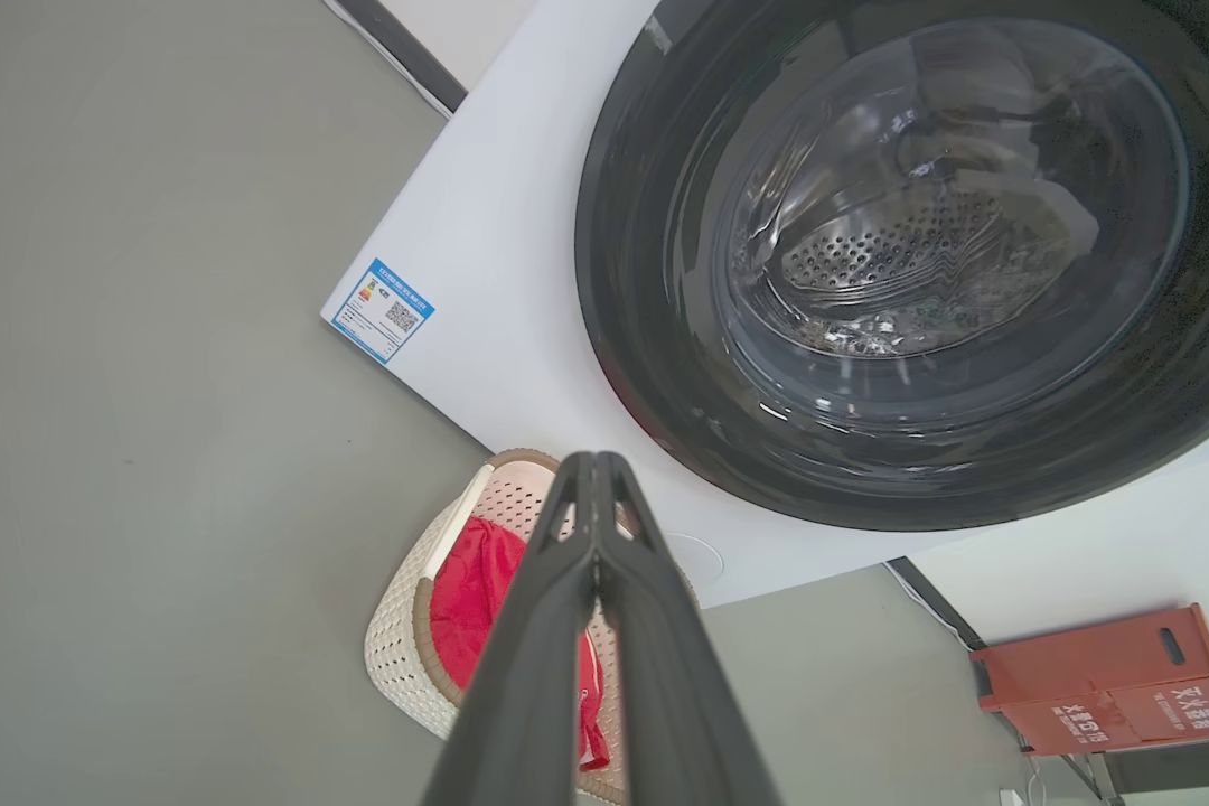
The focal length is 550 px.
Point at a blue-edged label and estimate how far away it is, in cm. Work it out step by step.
Location: (383, 315)
Endpoints: (354, 290), (408, 338)
Size in pixels = sqrt((408 - 354)**2 + (338 - 290)**2) = 72 px
Actual size ~ 6.8 cm
Distance from the camera = focal length * actual size / size in pixels = 550 * 6.8 / 72 = 51.9 cm
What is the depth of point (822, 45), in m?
0.319
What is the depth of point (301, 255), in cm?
61.4
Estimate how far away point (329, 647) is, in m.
0.452
